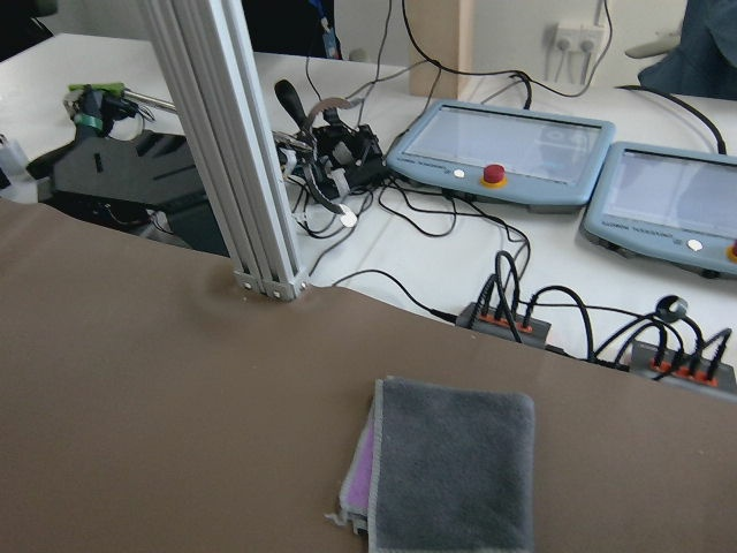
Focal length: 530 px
camera to the surface at (356, 69) distance pls
[meters] A rough figure will do. Leave out the unit. -> 1.09
Between the surface at (585, 144) and the surface at (107, 46), which is nearer the lens? -> surface at (585, 144)
Depth order question: does the surface at (523, 502) come after the surface at (240, 442) going away from the camera? Answer yes or no. -> No.
What is the distance between the camera and the surface at (291, 278)? [meters] A rough figure will do. Leave out the unit. -> 0.50
How far is it from the surface at (240, 442) over to the surface at (107, 46)? [meters] A rough figure will do. Leave out the unit. -> 1.28
